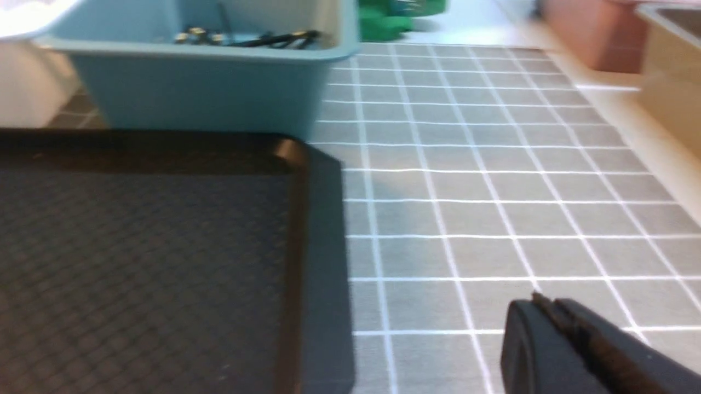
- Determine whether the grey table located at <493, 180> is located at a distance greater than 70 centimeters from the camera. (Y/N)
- N
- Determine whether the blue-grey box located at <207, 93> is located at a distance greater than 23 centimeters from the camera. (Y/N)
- Y
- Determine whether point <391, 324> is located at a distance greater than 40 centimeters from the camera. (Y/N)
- N
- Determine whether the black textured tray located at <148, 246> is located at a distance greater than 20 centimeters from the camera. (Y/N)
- Y
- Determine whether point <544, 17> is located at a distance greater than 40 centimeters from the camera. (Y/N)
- Y
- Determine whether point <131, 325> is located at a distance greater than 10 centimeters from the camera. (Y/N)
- Y
